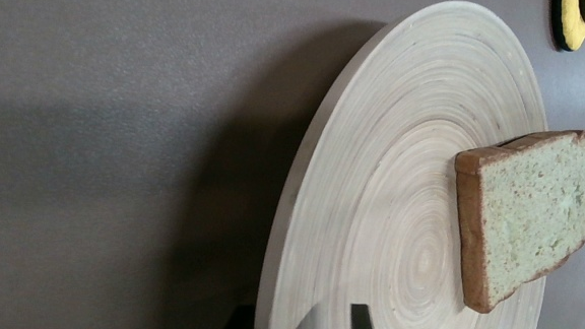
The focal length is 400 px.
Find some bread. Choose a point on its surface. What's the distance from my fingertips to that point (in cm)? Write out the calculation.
Where the fingertips would meet: at (303, 326), depth ≈ 16.4 cm
Bread: at (526, 189), depth ≈ 27.7 cm
Ahead = object depth - fingertip depth = 27.7 - 16.4 = 11.3 cm
Right of the fingertips ≈ 15.1 cm
Down from the fingertips ≈ -5.4 cm
Total distance = √(ahead² + right² + down²) = √(11.3² + 15.1² + (-5.4)²) = 19.6 cm
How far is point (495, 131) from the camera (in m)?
0.282
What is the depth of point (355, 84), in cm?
14.6
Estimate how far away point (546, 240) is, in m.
0.299
